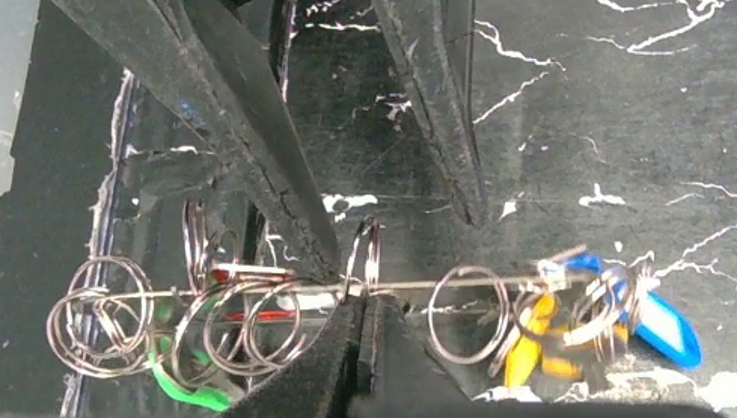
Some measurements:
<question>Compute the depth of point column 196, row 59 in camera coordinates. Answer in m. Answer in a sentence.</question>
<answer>The depth of point column 196, row 59 is 0.121 m.</answer>
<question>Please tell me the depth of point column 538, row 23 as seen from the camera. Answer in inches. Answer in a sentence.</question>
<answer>Point column 538, row 23 sits 10.6 in from the camera.</answer>
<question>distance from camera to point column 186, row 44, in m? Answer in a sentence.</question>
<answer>The distance from the camera to point column 186, row 44 is 0.119 m.</answer>
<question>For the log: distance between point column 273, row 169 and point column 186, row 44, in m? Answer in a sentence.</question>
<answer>From point column 273, row 169 to point column 186, row 44 it is 0.029 m.</answer>
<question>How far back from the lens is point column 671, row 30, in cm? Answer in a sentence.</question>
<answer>Relative to the camera, point column 671, row 30 sits at a depth of 25.6 cm.</answer>
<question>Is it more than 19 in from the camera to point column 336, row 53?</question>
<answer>No.</answer>
